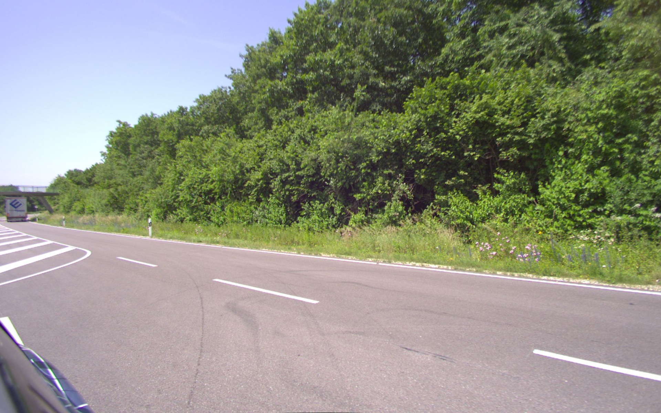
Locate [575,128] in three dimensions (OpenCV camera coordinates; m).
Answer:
(7.64, -2.29, 10.50)

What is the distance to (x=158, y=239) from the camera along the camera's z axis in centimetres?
1970

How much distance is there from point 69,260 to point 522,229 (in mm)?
13850

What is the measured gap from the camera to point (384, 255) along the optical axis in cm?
1075

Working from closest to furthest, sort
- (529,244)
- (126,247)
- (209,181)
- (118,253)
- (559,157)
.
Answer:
(529,244) → (559,157) → (118,253) → (126,247) → (209,181)

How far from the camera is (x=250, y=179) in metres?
21.8

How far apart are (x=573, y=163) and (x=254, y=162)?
17268mm

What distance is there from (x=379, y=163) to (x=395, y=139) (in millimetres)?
2308

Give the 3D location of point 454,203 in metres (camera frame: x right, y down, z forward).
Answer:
(5.15, -0.07, 13.70)

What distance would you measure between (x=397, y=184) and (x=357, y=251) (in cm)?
445

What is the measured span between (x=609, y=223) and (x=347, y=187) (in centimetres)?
1041

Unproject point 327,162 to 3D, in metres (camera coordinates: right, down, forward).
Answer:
(0.13, -2.01, 16.79)

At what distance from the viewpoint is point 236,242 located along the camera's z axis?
1608 centimetres

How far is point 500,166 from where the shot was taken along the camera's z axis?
13.3 m

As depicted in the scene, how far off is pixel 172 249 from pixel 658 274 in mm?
14485

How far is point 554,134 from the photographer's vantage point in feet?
35.9

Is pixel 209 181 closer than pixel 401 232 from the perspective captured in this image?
No

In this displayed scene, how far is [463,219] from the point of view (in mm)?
12237

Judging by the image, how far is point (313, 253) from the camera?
11956mm

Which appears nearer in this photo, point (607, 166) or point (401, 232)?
point (607, 166)

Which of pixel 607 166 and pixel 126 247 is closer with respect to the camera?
pixel 607 166

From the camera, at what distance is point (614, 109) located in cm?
936

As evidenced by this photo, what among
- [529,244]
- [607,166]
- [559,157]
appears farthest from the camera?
[559,157]
